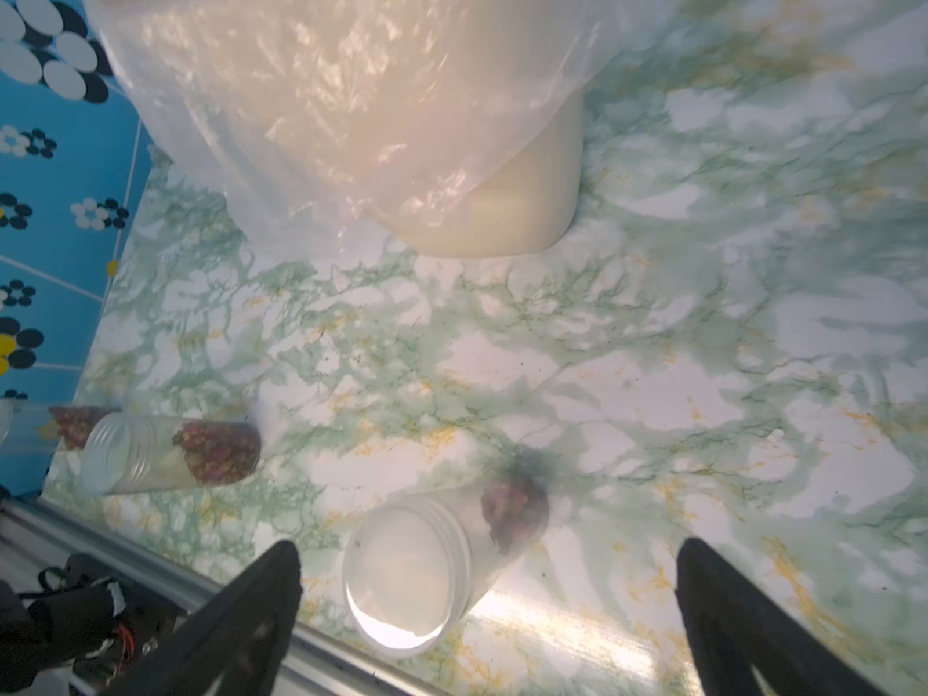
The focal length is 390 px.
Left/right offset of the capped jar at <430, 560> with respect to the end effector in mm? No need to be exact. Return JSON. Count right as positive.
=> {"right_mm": -21}
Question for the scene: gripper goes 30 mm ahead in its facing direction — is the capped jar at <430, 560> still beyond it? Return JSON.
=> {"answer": true}
